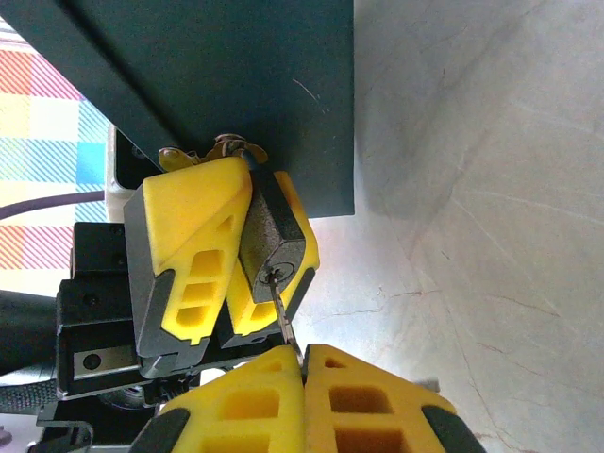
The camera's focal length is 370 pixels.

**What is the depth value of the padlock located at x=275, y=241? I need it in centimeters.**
Close to 10.1 centimeters.

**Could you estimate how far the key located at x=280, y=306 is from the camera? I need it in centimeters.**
That's 10.7 centimeters.

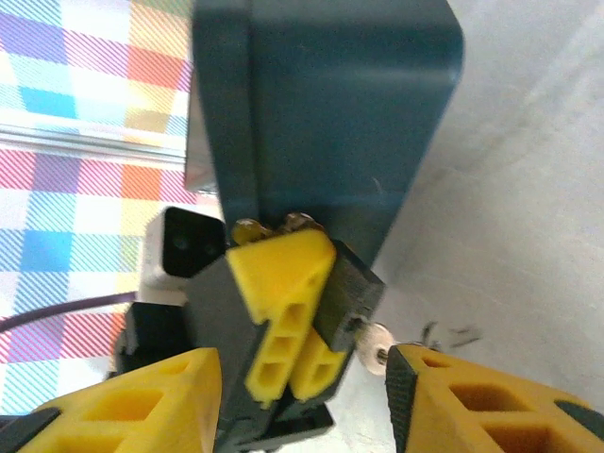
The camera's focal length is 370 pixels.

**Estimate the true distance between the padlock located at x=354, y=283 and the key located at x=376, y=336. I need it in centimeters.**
About 1.9 centimeters, straight-line.

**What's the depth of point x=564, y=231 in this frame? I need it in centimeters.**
I'd say 14.5 centimeters.

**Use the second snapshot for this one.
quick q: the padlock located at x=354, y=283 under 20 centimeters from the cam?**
yes

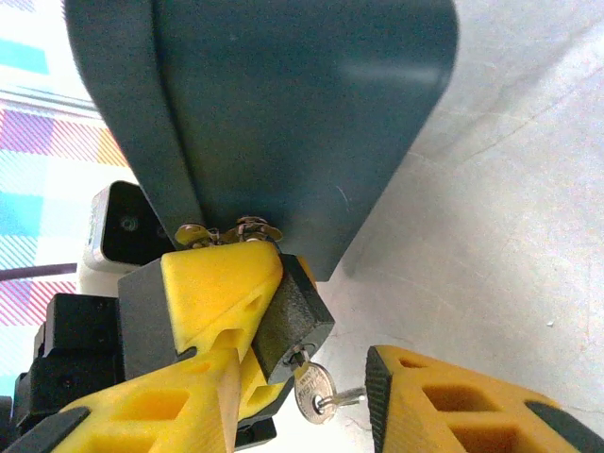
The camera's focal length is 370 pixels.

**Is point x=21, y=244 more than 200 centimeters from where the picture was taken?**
no

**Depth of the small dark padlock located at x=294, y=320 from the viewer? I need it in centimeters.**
It's roughly 11.0 centimeters from the lens.

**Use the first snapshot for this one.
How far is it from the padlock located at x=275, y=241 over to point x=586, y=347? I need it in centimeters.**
About 8.1 centimeters apart.

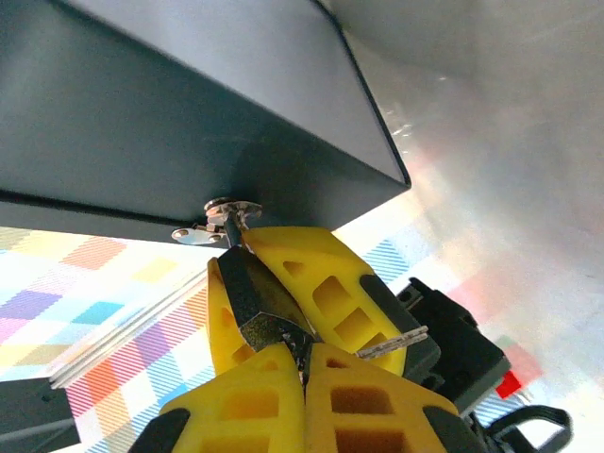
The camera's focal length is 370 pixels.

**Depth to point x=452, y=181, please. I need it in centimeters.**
About 22.6 centimeters.

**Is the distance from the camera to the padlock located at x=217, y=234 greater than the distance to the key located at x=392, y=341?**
yes

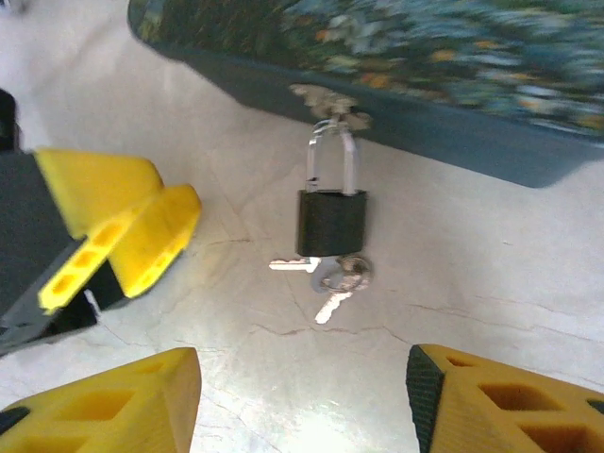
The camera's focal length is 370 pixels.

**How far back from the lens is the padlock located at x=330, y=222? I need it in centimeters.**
Looks like 15.9 centimeters.

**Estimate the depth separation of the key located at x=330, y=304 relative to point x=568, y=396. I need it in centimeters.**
Around 11.8 centimeters, I think.

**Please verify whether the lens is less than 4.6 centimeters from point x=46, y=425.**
no

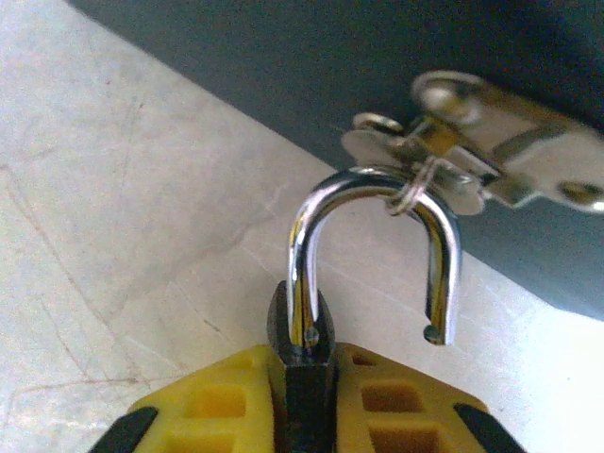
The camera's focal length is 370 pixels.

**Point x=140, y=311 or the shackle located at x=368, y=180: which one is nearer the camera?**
Going with the shackle located at x=368, y=180.

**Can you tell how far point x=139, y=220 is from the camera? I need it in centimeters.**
The camera is 8.9 centimeters from point x=139, y=220.

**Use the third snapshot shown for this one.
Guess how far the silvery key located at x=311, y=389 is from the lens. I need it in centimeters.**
The camera is 10.5 centimeters from the silvery key located at x=311, y=389.

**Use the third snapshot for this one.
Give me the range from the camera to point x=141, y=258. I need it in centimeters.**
It's 17.7 centimeters away.

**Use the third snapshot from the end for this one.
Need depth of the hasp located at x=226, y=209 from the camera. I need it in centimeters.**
I'd say 12.8 centimeters.

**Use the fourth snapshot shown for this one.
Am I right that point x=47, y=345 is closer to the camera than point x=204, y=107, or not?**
no

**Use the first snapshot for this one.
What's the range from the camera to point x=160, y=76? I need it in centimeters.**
Estimated at 9.5 centimeters.

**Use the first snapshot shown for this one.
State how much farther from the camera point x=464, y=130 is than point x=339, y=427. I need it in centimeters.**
by 7.3 centimeters

